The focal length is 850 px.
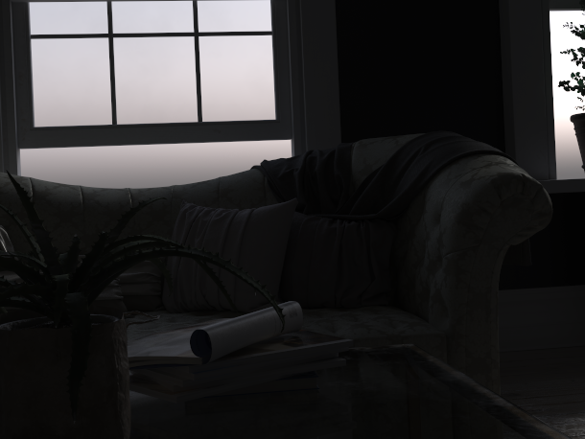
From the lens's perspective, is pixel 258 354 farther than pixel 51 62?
No

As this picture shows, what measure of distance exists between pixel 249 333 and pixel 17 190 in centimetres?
49

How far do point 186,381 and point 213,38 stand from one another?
10.5 ft

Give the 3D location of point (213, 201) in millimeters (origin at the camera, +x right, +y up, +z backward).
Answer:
(-346, 78, -3723)

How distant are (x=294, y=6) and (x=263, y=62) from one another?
0.33 metres

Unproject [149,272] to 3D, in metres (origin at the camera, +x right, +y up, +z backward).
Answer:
(-0.58, -0.22, -3.48)

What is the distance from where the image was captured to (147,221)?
3.66 m

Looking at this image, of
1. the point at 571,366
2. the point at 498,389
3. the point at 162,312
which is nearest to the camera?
the point at 498,389

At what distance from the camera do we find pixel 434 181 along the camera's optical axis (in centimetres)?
322

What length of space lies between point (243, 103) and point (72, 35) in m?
0.91

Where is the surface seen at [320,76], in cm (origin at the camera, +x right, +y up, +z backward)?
(14, 73, -430)

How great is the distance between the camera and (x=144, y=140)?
427 centimetres

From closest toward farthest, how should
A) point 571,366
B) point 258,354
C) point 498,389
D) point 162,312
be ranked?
point 258,354
point 498,389
point 162,312
point 571,366

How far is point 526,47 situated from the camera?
445 cm

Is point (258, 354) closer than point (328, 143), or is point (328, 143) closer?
point (258, 354)

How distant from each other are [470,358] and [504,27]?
230cm

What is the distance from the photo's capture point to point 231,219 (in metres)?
3.41

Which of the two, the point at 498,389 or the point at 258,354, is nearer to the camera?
the point at 258,354

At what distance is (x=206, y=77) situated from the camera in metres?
4.33

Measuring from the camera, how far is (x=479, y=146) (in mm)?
3263

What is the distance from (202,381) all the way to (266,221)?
2.01 metres

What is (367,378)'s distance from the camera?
1.56 metres

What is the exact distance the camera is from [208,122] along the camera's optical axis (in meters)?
4.31
